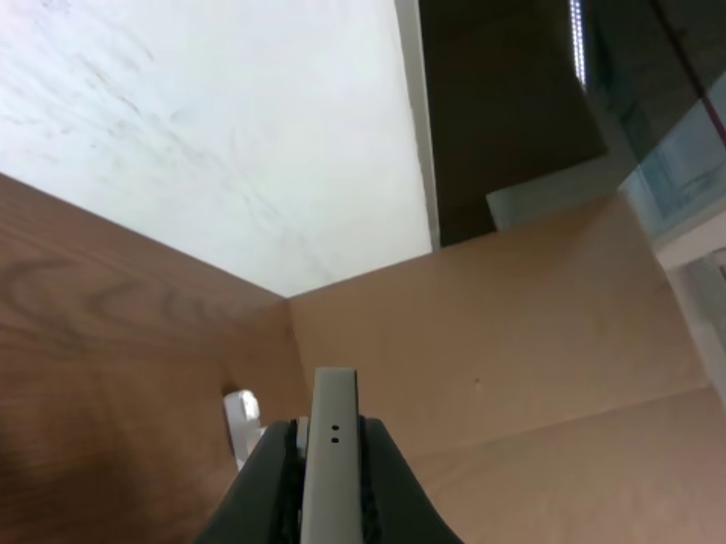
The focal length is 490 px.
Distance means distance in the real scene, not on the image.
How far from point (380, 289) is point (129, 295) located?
0.649 m

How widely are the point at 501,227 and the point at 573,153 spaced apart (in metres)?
0.219

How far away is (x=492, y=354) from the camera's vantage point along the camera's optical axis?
1.034m

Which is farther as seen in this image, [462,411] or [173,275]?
[462,411]

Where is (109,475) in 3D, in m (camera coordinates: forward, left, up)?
(0.422, 0.227, -0.182)

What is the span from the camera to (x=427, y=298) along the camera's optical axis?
3.561 feet

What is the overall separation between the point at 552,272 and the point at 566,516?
0.469 metres

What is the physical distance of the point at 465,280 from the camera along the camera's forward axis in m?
1.074

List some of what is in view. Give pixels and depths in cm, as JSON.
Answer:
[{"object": "pale wall", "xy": [145, 123], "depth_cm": 39.0}]

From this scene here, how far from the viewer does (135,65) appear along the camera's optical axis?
332 millimetres

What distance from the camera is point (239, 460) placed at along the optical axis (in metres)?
0.663

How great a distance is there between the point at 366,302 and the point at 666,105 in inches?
110.10

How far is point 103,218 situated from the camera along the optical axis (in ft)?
1.740

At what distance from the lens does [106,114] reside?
1.203 feet

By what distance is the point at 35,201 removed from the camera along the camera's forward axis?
434 mm

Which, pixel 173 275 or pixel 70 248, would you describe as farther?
pixel 173 275

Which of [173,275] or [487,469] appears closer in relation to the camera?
[173,275]

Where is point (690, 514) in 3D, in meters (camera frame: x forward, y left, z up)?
(0.907, -0.581, -0.432)
